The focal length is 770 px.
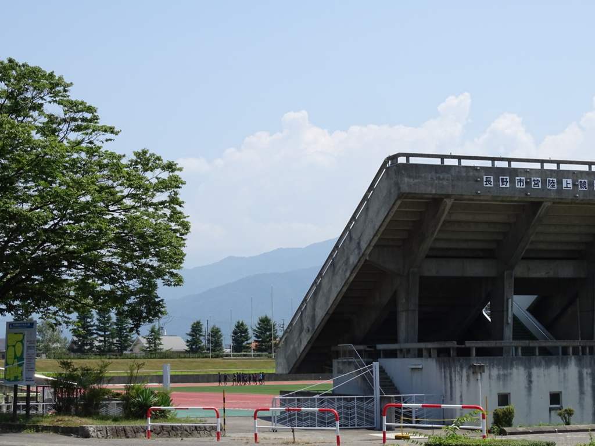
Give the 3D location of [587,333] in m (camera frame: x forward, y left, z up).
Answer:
(33.44, -12.60, -4.81)

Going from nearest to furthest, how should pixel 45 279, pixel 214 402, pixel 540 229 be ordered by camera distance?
1. pixel 45 279
2. pixel 540 229
3. pixel 214 402

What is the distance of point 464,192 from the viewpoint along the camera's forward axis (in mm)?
27547

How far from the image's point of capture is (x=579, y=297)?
112 ft

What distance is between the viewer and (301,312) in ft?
113

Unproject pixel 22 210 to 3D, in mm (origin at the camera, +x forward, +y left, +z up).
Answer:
(22484, 8016, 365)

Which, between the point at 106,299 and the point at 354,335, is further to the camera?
the point at 354,335

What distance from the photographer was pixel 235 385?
211 ft

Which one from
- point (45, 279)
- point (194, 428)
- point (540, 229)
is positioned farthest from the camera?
point (540, 229)

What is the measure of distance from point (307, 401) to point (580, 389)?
10.3 m

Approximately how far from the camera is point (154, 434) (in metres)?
20.8

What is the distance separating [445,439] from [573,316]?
23.3 metres

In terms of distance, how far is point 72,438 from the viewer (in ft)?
65.2

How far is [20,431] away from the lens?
70.4 ft

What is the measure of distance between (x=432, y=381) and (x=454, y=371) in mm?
1167

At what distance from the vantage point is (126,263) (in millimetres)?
26703

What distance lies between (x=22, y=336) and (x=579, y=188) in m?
20.2

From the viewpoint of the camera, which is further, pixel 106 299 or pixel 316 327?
pixel 316 327

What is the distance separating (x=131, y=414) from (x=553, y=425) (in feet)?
49.4

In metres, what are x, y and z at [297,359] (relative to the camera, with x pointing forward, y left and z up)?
(35.44, 0.01, -6.30)

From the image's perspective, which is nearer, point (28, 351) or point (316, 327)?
point (28, 351)

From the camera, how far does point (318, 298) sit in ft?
108

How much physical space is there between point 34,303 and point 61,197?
683 centimetres
